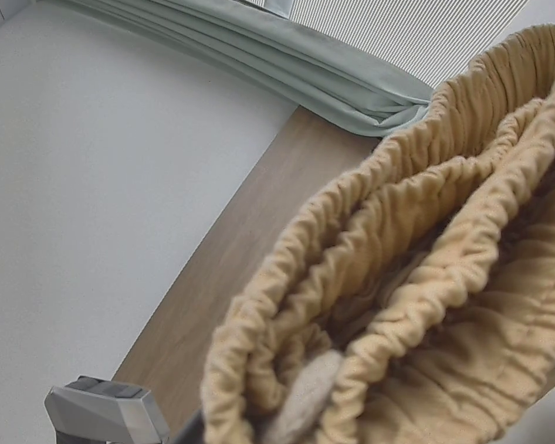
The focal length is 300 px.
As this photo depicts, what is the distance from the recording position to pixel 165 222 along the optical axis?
1094 millimetres

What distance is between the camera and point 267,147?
123.9cm

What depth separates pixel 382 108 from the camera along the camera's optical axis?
116.6 centimetres

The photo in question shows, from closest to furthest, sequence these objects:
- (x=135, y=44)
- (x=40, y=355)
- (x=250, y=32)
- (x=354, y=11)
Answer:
1. (x=40, y=355)
2. (x=354, y=11)
3. (x=250, y=32)
4. (x=135, y=44)

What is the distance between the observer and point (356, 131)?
49.18 inches

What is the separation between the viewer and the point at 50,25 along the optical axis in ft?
4.60

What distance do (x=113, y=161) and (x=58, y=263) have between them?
461mm

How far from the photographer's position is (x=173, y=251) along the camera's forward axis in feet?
3.47

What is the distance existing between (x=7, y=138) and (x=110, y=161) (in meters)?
0.60

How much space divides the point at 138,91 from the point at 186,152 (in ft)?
1.46

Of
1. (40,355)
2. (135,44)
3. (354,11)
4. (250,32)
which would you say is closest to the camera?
(40,355)

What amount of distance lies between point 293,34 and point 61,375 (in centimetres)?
152.1

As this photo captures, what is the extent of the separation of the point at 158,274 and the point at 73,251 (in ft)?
1.14

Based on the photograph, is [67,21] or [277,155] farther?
[67,21]

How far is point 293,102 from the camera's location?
1398mm

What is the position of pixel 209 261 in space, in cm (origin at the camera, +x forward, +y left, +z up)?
(103.1, 23.4, -13.7)

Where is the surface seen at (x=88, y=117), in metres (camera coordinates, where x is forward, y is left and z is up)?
(1.213, 0.865, 0.481)

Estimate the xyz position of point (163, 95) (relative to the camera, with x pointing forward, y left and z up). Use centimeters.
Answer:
(130.5, 53.0, 58.6)

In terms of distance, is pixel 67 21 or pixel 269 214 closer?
pixel 269 214

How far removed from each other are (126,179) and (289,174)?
656 mm

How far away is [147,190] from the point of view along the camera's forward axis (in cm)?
113.0

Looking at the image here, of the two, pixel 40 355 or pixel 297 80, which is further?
pixel 297 80

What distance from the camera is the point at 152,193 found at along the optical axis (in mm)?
1129
